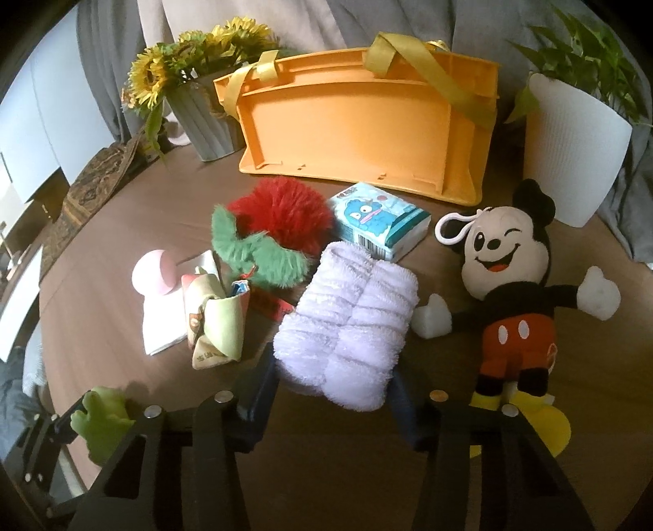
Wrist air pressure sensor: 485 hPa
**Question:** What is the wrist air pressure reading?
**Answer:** The wrist air pressure sensor reads 485 hPa.

**Question:** Which lies at the greater depth: the point near (216, 323) or the point at (382, 219)? Answer in JSON.
**Answer:** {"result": "point at (382, 219)"}

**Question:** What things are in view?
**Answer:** There is an orange basket, a Mickey Mouse plush, a rolled white towel, a blue and white packet, a red and green fluffy item, some small soft items, yellow flowers, a potted plant and black gripper parts.

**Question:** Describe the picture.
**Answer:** A robot's black gripper reaches over a brown table holding a fluffy white towel, a Mickey Mouse plush and other small items, with an orange basket and two plants behind them.

**Question:** what is distance of the folded lilac fluffy towel near (351, 319) to the camera
[mm] Answer in JSON.
**Answer:** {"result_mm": 107}

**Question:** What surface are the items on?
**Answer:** A brown tabletop

**Question:** Compute the depth of the orange basket near (367, 123) in camera coordinates. [mm] Answer in JSON.
**Answer:** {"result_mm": 191}

**Question:** Depth to the Mickey Mouse plush near (510, 286), please. [mm] Answer in JSON.
**Answer:** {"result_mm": 107}

